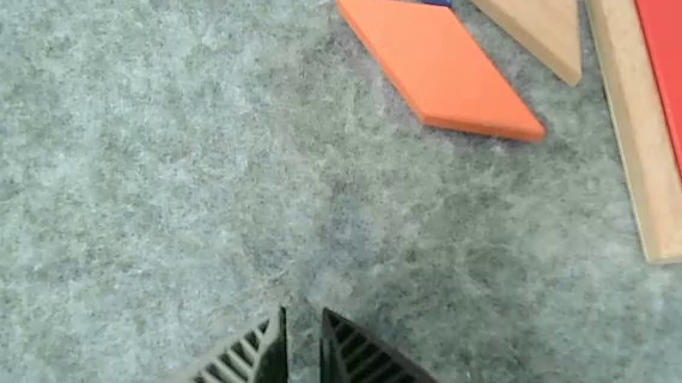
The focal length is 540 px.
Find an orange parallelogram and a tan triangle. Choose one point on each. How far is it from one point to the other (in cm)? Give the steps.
Orange parallelogram: pixel (442, 66), depth ≈ 15.4 cm
Tan triangle: pixel (533, 18), depth ≈ 15.9 cm
Difference in the image plane ≈ 3.2 cm
Depth difference = 15.9 − 15.4 = 0.5 cm
Total distance = √(difference in the image plane² + depth difference²) = √(3.2² + 0.5²) = 3.2 cm
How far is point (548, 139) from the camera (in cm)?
15.4
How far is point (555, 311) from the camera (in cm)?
14.3
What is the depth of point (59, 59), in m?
0.170
